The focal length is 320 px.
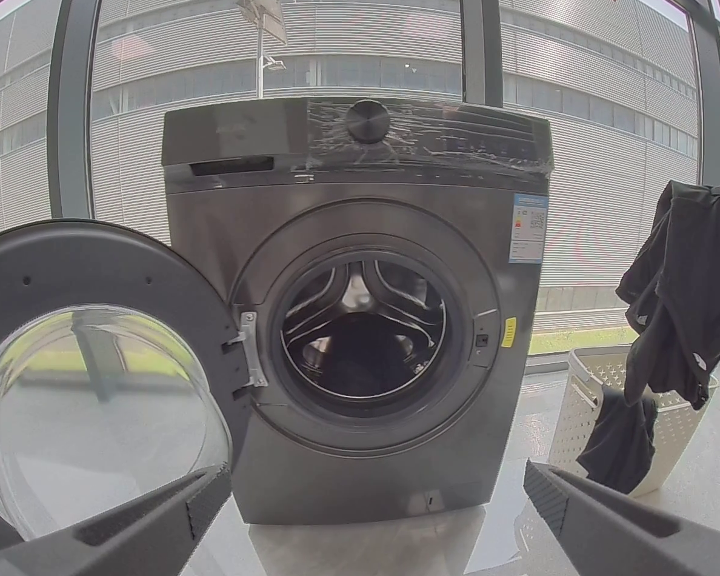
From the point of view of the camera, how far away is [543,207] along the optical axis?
0.450m

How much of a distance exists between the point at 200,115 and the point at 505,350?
0.597m

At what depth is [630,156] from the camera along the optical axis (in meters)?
1.037

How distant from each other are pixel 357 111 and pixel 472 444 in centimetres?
61.5

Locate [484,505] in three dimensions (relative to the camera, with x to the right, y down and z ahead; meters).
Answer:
(0.304, 0.530, 0.636)

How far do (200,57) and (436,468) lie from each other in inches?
55.73

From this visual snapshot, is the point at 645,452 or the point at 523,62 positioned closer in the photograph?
the point at 645,452

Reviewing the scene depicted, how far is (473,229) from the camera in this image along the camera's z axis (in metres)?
0.450

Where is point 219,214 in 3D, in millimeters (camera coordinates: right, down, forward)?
(-196, -104, 419)

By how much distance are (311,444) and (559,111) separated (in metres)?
1.326

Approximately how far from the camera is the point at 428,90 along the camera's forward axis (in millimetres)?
967

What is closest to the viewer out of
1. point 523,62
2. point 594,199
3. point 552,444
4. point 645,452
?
point 645,452

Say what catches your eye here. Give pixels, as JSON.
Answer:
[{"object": "machine", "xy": [361, 304]}]

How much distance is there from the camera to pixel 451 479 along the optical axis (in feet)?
1.921

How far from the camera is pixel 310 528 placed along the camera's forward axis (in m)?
0.596

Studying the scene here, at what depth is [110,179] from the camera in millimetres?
968

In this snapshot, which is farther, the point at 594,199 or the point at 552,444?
the point at 594,199

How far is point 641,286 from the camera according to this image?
420 mm
